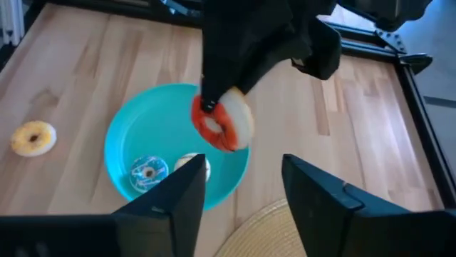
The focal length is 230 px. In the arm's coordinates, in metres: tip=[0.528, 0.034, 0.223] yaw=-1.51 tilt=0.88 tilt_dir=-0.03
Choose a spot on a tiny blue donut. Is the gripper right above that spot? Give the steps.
Tiny blue donut: pixel (149, 171)
Going straight down, the gripper lands at: (215, 226)
Offset right in the image: about -0.090 m
Offset up in the image: about 0.063 m
Image right, in the arm's axes = (cos(yaw), sin(yaw)) = (cos(-1.51), sin(-1.51)) = (0.061, -0.998)
Image up, in the arm's axes = (-sin(yaw), cos(yaw)) = (0.998, 0.061)
Move = offset right * image right + offset up * image up = -0.090 * (0.061, -0.998) + 0.063 * (0.998, 0.061) = (0.057, 0.094) m
Target = tip + move = (0.528, 0.034) + (0.057, 0.094) = (0.585, 0.128) m
Distance to move = sqrt(0.057^2 + 0.094^2) = 0.110 m
Lined up (within 0.02 m)? 0.110 >= 0.02, so no
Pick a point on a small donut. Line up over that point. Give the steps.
Small donut: pixel (33, 138)
Going straight down, the gripper lands at: (215, 226)
Offset right in the image: about -0.244 m
Offset up in the image: about 0.098 m
Image right, in the arm's axes = (cos(yaw), sin(yaw)) = (cos(-1.51), sin(-1.51)) = (0.061, -0.998)
Image up, in the arm's axes = (-sin(yaw), cos(yaw)) = (0.998, 0.061)
Move = offset right * image right + offset up * image up = -0.244 * (0.061, -0.998) + 0.098 * (0.998, 0.061) = (0.083, 0.249) m
Target = tip + move = (0.528, 0.034) + (0.083, 0.249) = (0.611, 0.283) m
Distance to move = sqrt(0.083^2 + 0.249^2) = 0.262 m
Lined up to begin with (within 0.02 m)? 0.262 >= 0.02, so no
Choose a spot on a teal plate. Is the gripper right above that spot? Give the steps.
Teal plate: pixel (151, 130)
Going straight down, the gripper lands at: (215, 226)
Offset right in the image: about -0.099 m
Offset up in the image: about 0.127 m
Image right, in the arm's axes = (cos(yaw), sin(yaw)) = (cos(-1.51), sin(-1.51)) = (0.061, -0.998)
Image up, in the arm's axes = (-sin(yaw), cos(yaw)) = (0.998, 0.061)
Move = offset right * image right + offset up * image up = -0.099 * (0.061, -0.998) + 0.127 * (0.998, 0.061) = (0.121, 0.107) m
Target = tip + move = (0.528, 0.034) + (0.121, 0.107) = (0.649, 0.141) m
Distance to move = sqrt(0.121^2 + 0.107^2) = 0.162 m
Lined up (within 0.02 m)? 0.162 >= 0.02, so no
